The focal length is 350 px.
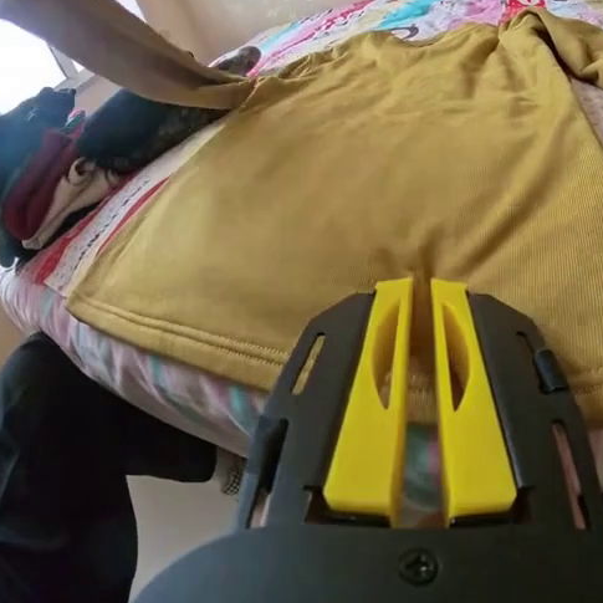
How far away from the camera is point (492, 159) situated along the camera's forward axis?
19.8 cm

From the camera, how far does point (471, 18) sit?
1.964 ft

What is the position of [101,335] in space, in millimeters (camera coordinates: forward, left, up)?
(344, 210, -33)

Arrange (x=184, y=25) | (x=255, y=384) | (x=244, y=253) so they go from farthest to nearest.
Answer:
1. (x=184, y=25)
2. (x=244, y=253)
3. (x=255, y=384)

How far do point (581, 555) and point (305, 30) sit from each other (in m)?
1.519

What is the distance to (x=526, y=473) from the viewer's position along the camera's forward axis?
53 mm

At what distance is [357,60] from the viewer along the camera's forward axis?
0.506 m

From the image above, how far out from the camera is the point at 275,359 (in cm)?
19.0

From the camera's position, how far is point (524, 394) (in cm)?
6.7

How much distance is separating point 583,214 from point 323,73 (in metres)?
0.516

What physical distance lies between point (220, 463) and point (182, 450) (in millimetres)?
127

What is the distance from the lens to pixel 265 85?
1.647ft

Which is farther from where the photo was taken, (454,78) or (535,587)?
(454,78)

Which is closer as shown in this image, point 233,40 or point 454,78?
point 454,78

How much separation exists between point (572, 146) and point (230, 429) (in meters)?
0.317

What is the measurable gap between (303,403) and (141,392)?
1.018 feet

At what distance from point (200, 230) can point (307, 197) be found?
0.101 metres

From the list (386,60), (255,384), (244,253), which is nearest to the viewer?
(255,384)

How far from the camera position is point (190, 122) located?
607 millimetres

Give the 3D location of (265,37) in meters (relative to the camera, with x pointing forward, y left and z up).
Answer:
(1.383, 0.251, 1.192)

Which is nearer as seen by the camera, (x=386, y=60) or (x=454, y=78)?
(x=454, y=78)

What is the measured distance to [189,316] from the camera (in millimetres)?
239

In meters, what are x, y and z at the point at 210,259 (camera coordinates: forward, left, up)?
(0.265, 0.069, 0.031)
